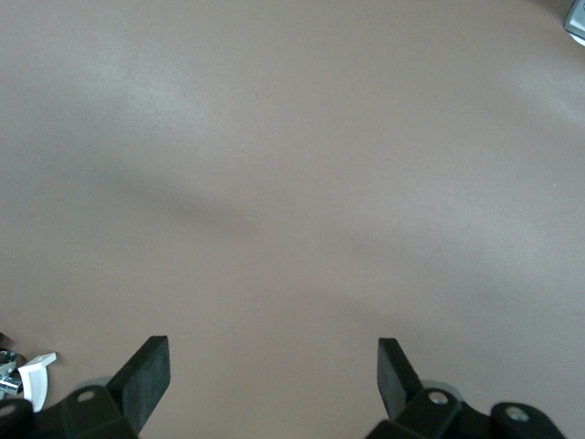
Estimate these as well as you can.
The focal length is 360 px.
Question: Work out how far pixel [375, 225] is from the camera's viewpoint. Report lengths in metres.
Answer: Close to 0.373 m.

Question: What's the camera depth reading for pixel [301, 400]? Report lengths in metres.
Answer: Approximately 0.403 m.

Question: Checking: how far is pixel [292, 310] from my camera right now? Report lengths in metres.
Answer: It's 0.387 m away.

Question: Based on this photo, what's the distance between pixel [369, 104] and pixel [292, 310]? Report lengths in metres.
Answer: approx 0.230 m

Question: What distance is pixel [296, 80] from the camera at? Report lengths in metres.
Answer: About 0.354 m from the camera.

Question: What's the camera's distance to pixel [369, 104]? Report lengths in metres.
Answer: 0.356 m or so.

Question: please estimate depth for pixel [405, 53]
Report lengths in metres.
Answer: Roughly 0.349 m from the viewpoint.

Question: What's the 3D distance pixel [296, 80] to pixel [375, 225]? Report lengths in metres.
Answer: Estimated: 0.169 m.

